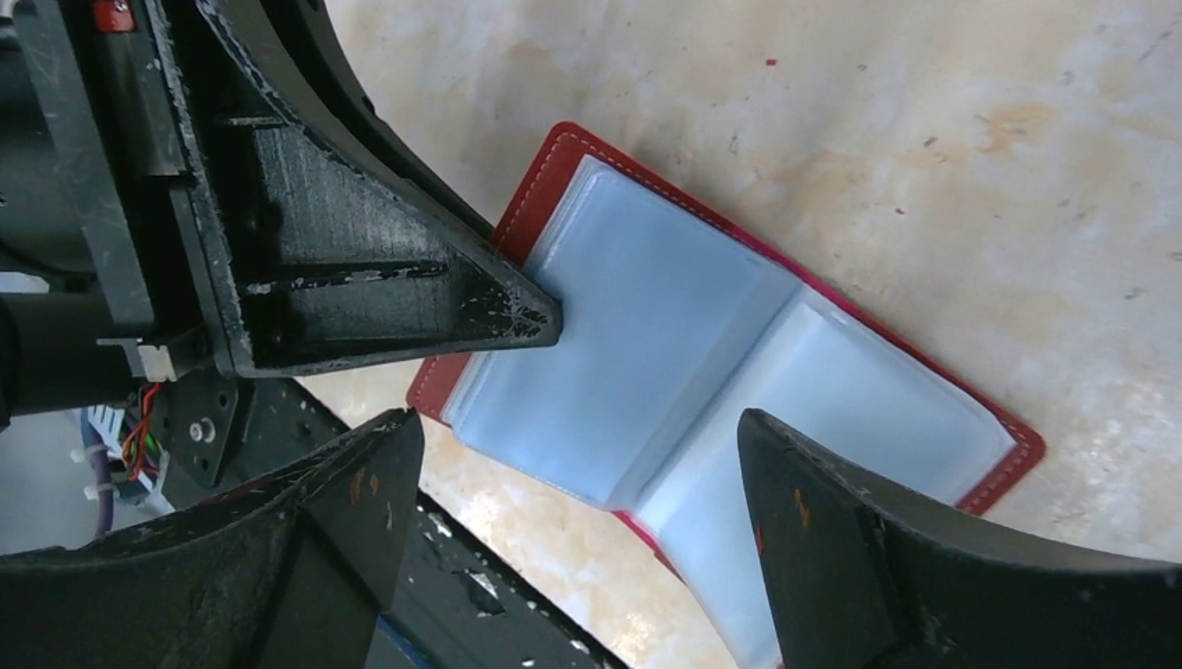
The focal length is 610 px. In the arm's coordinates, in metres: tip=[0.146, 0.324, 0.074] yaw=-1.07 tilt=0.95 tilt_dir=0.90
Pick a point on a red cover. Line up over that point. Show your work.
Red cover: at (572, 142)
Spot straight below the gripper: (631, 406)
Offset right in the image ≈ -0.012 m
Offset up in the image ≈ 0.075 m
Image right, in the arm's axes = (cos(yaw), sin(yaw)) = (cos(-1.07), sin(-1.07)) = (0.480, -0.877)
Image up, in the arm's axes = (-sin(yaw), cos(yaw)) = (0.877, 0.480)
Move = offset right × image right + offset up × image up = -0.012 × (0.480, -0.877) + 0.075 × (0.877, 0.480) = (0.060, 0.047) m
Target = tip + move = (0.146, 0.324) + (0.060, 0.047) = (0.206, 0.371) m
Length of the move = √(0.060² + 0.047²) = 0.076 m
Lined up to begin with (within 0.02 m)? 0.076 ≥ 0.02, so no
